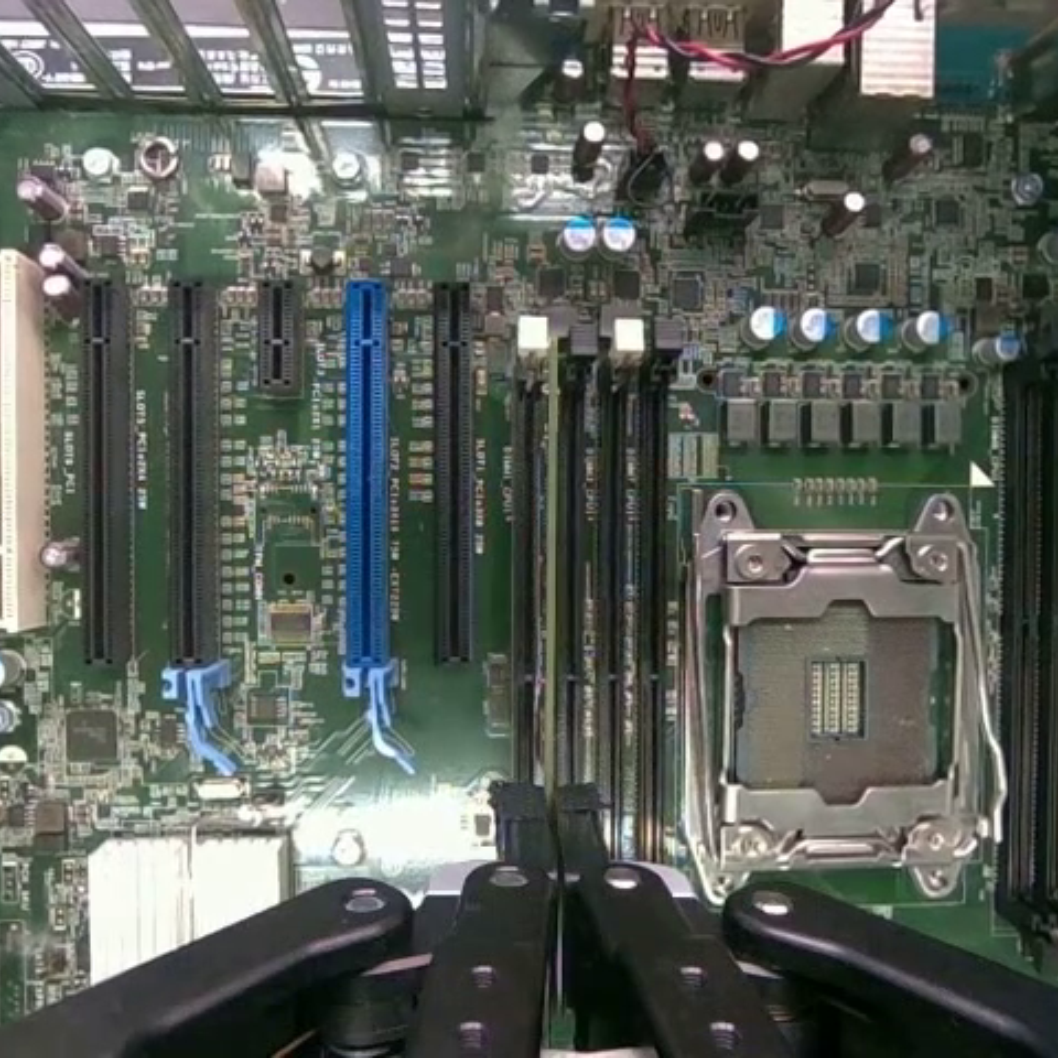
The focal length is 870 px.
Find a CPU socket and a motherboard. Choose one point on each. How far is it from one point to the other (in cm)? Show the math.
CPU socket: at (834, 662), depth ≈ 21.5 cm
Motherboard: at (384, 474), depth ≈ 20.9 cm
Gap across the image ≈ 12.0 cm
Depth gap = 21.5 - 20.9 = 0.6 cm
Total distance = √(gap across the image² + depth gap²) = √(12.0² + 0.6²) = 12.0 cm
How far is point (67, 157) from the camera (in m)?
0.205
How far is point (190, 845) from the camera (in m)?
0.205
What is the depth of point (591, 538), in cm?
21.3
